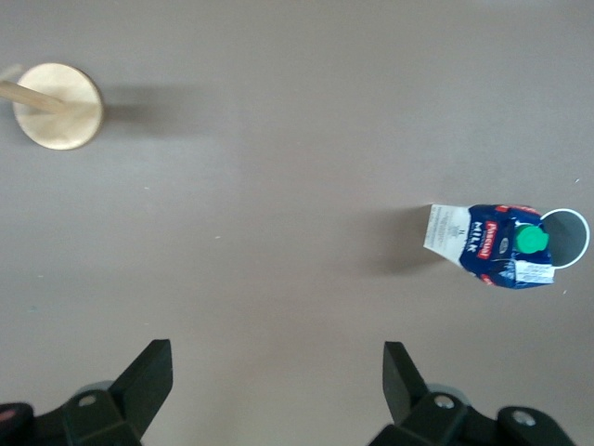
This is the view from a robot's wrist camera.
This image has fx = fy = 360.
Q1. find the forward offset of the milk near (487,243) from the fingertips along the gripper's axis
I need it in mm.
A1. 262 mm

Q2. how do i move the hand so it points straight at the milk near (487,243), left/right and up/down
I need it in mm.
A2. 232 mm right and 19 mm up

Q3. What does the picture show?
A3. A robot gripper's black fingers are over a grey surface with a milk carton, a cup and a round wooden stand on it.

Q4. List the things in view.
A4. There is a round wooden base with a rod, a carton, a cup and two black gripper fingers.

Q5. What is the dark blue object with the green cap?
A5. It is a milk carton.

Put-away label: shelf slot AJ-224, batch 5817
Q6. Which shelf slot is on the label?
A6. Slot AJ-224

